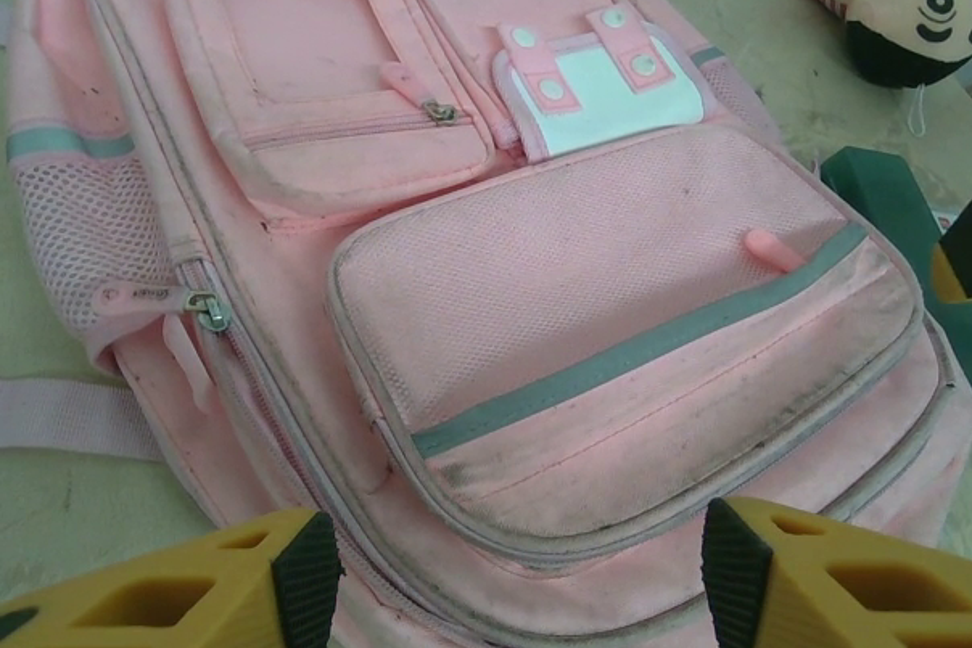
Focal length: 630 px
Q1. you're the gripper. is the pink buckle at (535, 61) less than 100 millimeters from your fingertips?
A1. No.

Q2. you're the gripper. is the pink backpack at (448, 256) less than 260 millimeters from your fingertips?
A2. Yes.

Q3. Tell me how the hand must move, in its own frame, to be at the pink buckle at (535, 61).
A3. Right 6 millimeters; up 43 millimeters; forward 255 millimeters.

